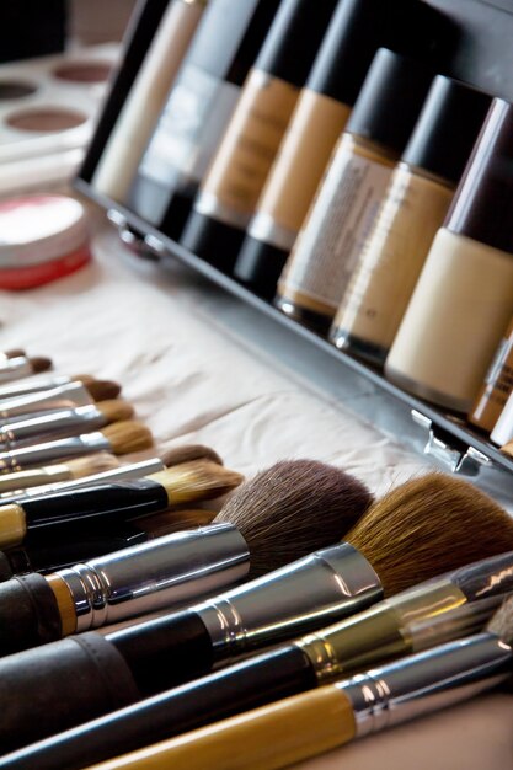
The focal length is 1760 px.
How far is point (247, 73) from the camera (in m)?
0.525
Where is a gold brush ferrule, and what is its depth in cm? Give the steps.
Position in the image: (377, 631)
Edges: (313, 664), (459, 589)
Apparent size = √((459 − 313)² + (664 − 589)²) = 164 px
Real size ≈ 3.5 cm
Depth = focal length × real size / apparent size = 1760 × 3.5 / 164 = 37.6 cm
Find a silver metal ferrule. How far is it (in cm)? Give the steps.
Position in the image: (156, 573)
Edges: (75, 600), (245, 546)
Apparent size = √((245 − 75)² + (600 − 546)²) = 178 px
Real size ≈ 3.9 cm
Depth = focal length × real size / apparent size = 1760 × 3.9 / 178 = 38.6 cm
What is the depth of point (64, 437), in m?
0.453
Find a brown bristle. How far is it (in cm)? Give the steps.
Position in the image: (294, 511)
Edges: (214, 520), (365, 487)
Apparent size = √((365 − 214)² + (520 − 487)²) = 155 px
Real size ≈ 3.5 cm
Depth = focal length × real size / apparent size = 1760 × 3.5 / 155 = 39.7 cm
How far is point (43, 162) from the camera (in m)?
0.610
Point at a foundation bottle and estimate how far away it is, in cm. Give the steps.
Position in the image: (409, 218)
Edges: (354, 353), (465, 85)
Apparent size = √((465 − 354)² + (353 − 85)²) = 290 px
Real size ≈ 7.5 cm
Depth = focal length × real size / apparent size = 1760 × 7.5 / 290 = 45.5 cm
